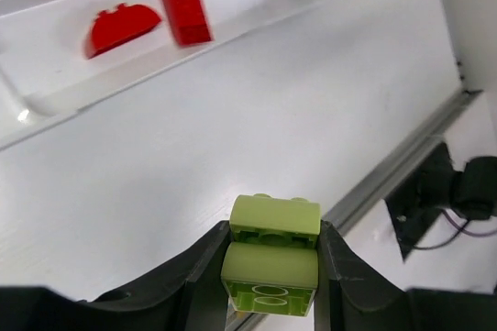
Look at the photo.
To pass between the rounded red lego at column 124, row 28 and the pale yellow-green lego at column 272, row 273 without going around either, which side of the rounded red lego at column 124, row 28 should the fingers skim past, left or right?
right
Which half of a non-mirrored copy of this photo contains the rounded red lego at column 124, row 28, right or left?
left
